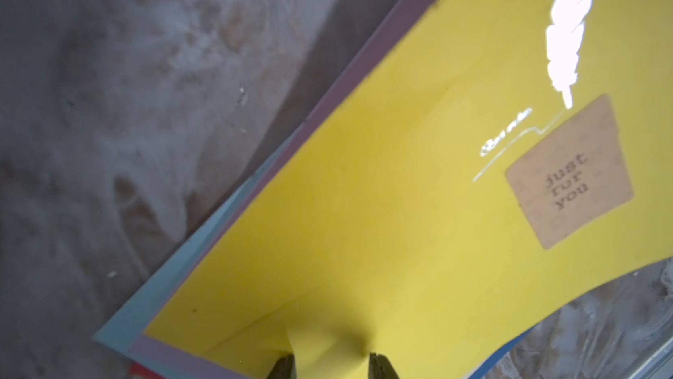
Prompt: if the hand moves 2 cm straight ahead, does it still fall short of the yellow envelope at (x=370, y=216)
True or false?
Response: false

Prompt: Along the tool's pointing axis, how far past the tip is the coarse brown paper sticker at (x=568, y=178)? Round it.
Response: The coarse brown paper sticker at (x=568, y=178): 2 cm.

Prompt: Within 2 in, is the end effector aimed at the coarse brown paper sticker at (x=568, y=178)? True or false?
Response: false

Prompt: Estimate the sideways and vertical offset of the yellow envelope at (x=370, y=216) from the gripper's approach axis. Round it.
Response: The gripper should go 1 cm right and 5 cm up.

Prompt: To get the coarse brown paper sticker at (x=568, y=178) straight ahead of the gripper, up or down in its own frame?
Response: It's up in the gripper's frame.

